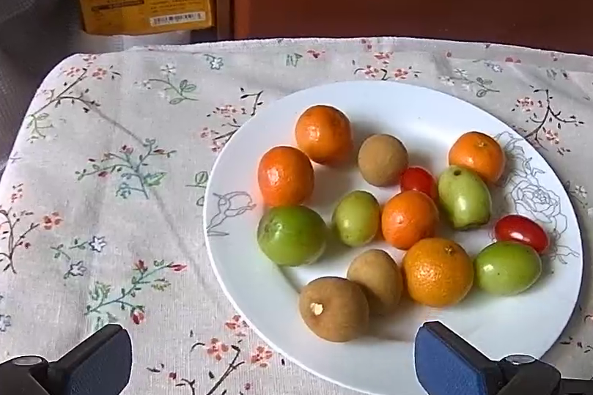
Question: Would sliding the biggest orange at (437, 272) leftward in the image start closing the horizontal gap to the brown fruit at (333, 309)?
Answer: yes

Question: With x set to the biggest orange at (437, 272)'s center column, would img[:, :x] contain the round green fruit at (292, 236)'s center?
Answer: yes

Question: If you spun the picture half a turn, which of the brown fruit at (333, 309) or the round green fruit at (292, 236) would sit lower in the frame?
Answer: the round green fruit

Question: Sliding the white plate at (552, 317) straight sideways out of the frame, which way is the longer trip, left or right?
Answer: left

